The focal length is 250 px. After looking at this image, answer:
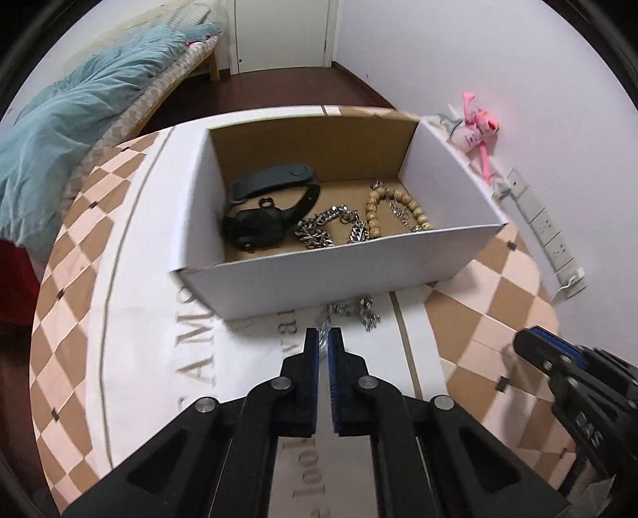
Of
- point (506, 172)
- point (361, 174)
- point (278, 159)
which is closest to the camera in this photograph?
point (278, 159)

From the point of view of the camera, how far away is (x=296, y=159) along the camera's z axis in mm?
187

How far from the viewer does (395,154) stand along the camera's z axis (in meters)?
0.200

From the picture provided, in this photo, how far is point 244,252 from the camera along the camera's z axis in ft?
0.570

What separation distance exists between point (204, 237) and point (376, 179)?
0.170m

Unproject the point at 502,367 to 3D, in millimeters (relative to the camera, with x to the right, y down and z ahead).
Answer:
(144, 76, 143)

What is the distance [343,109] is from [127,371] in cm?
39.8

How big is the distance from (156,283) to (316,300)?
12.4cm

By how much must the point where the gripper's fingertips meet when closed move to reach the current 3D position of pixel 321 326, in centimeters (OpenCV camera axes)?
(0.1, 0.1, 2.3)

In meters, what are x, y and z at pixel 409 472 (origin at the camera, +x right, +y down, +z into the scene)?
(0.020, 0.044, 0.037)

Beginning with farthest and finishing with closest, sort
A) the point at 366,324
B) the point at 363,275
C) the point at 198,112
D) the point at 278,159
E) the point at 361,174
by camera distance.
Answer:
the point at 198,112 > the point at 361,174 > the point at 278,159 > the point at 366,324 > the point at 363,275

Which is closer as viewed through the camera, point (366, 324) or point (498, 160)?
point (366, 324)

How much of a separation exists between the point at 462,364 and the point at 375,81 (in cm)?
172.3

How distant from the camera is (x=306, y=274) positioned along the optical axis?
11.5cm

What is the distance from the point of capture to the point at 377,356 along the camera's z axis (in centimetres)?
14.7

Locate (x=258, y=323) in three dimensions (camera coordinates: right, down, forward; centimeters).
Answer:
(-4.0, 3.4, 15.1)

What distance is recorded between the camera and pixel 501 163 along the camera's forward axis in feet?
1.989

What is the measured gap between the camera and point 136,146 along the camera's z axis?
25.0 cm

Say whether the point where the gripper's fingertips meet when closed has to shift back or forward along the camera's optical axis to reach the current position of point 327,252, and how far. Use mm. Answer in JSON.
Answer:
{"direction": "back", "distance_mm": 29}

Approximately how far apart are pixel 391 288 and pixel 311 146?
127 mm

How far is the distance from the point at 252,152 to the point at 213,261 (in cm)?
9.5

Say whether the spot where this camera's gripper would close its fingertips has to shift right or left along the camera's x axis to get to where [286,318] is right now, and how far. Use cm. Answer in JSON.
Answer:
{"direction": "left", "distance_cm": 2.2}

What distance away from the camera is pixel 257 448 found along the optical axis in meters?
0.045

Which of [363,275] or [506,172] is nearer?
[363,275]

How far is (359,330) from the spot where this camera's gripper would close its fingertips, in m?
0.035

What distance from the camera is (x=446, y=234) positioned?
4.39 inches

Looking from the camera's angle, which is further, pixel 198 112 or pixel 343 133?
pixel 198 112
